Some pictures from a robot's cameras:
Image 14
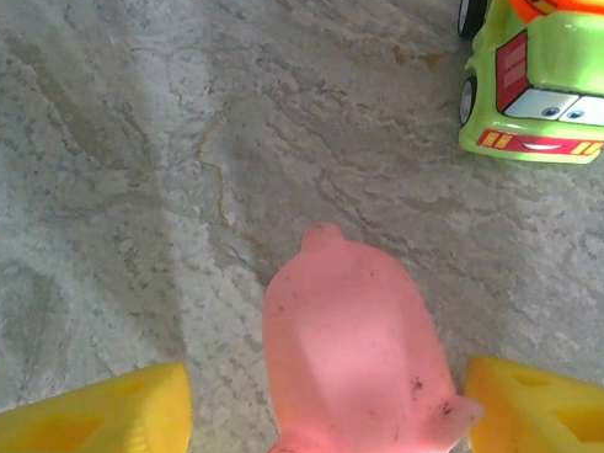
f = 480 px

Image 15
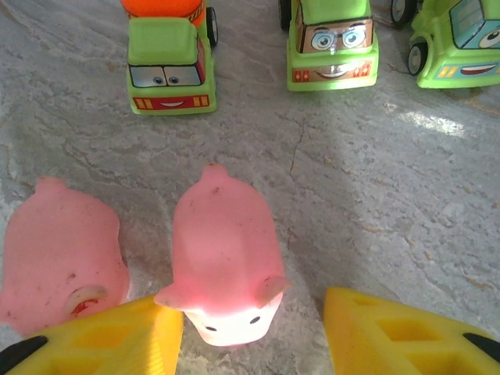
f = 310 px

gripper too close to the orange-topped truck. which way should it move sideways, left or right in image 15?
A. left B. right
B. right
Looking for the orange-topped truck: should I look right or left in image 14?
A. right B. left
A. right
